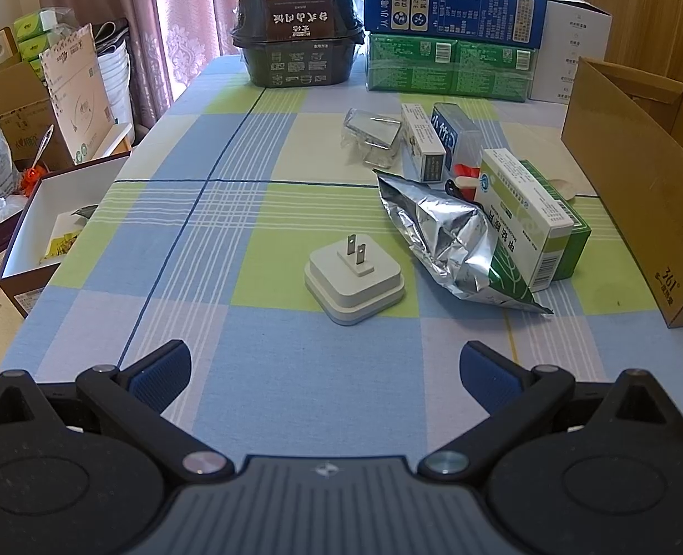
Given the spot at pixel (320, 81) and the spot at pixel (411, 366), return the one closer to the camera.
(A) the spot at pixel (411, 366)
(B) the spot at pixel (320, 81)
A

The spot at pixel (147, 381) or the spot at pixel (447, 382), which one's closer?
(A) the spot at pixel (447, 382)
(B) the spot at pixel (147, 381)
B

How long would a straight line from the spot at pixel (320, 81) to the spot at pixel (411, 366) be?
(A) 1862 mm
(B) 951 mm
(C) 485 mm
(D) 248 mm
C

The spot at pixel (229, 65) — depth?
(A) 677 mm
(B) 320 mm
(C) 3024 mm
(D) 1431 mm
A

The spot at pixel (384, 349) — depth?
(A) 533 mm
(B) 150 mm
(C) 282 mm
C

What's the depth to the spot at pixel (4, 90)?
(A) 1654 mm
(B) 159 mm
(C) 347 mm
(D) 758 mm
D

